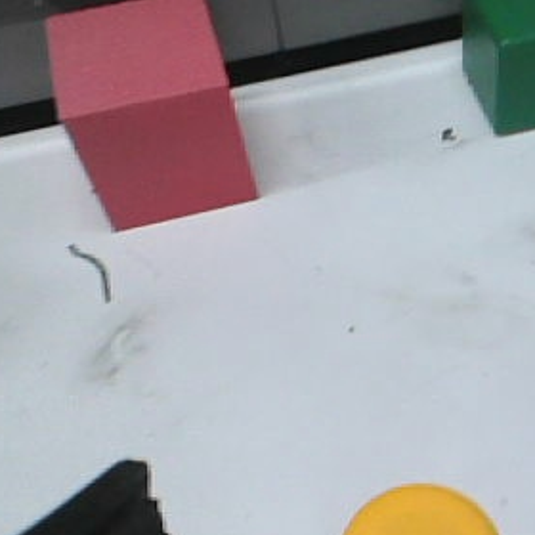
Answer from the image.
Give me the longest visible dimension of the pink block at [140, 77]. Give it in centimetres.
My estimate is 8.1 cm.
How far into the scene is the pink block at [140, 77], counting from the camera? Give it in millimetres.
I'd say 334 mm.
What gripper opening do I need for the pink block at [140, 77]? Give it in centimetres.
Approximately 5.7 cm.
